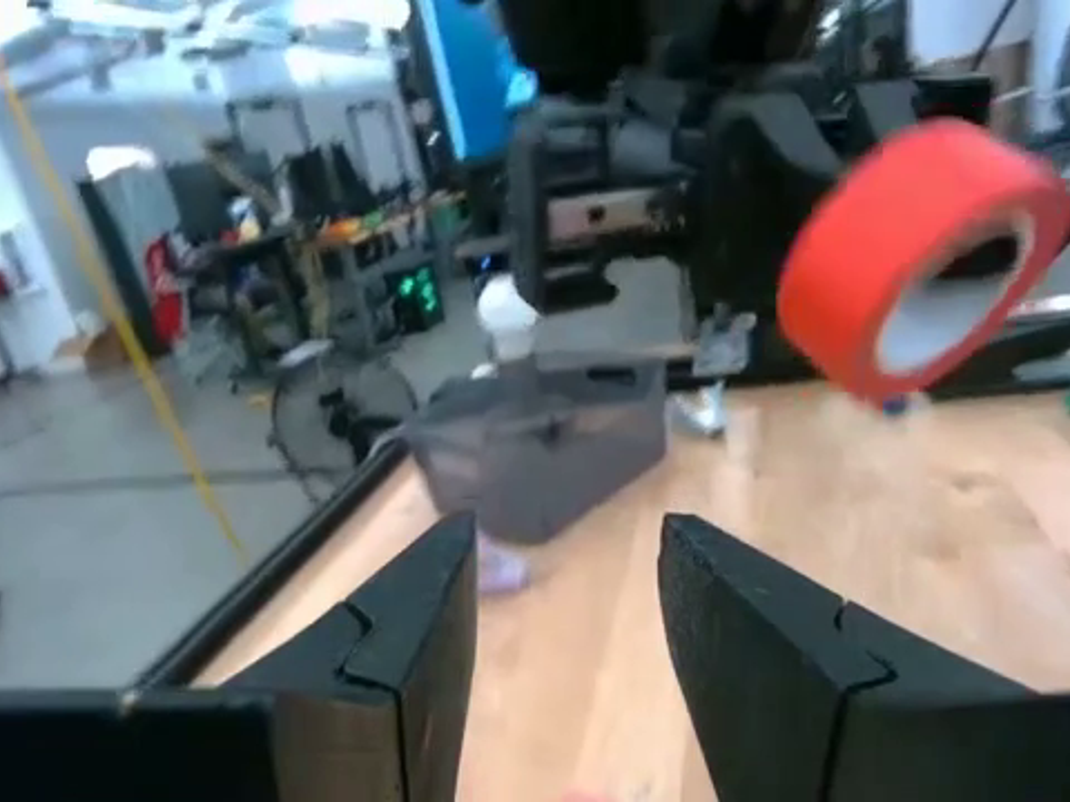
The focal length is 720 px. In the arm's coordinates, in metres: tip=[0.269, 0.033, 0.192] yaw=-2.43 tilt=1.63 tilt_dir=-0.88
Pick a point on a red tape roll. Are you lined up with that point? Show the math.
Red tape roll: at (944, 192)
Where the gripper would land if lowered vertically: below the image
Gap right in the image: about 0.086 m
Gap up in the image: about 0.045 m
Image right, in the arm's axes = (cos(yaw), sin(yaw)) = (cos(-2.43), sin(-2.43)) = (-0.757, -0.653)
Image up, in the arm's axes = (-sin(yaw), cos(yaw)) = (0.653, -0.757)
Move = gap right * image right + gap up * image up = 0.086 * (-0.757, -0.653) + 0.045 * (0.653, -0.757) = (-0.036, -0.090) m
Goal = tip + move = (0.269, 0.033) + (-0.036, -0.090) = (0.233, -0.057) m
Length of the move = sqrt((-0.036)^2 + (-0.090)^2) = 0.097 m
Lined up (within 0.02 m)? 0.097 >= 0.02, so no
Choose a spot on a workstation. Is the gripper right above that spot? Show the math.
Workstation: at (640, 511)
Where the gripper would land if lowered vertically: below the image
Gap right in the image: about 0.056 m
Gap up in the image: about 0.382 m
Image right, in the arm's axes = (cos(yaw), sin(yaw)) = (cos(-2.43), sin(-2.43)) = (-0.757, -0.653)
Image up, in the arm's axes = (-sin(yaw), cos(yaw)) = (0.653, -0.757)
Move = gap right * image right + gap up * image up = 0.056 * (-0.757, -0.653) + 0.382 * (0.653, -0.757) = (0.207, -0.326) m
Goal = tip + move = (0.269, 0.033) + (0.207, -0.326) = (0.476, -0.293) m
Length of the move = sqrt(0.207^2 + (-0.326)^2) = 0.386 m
Lined up (within 0.02 m)? 0.386 >= 0.02, so no
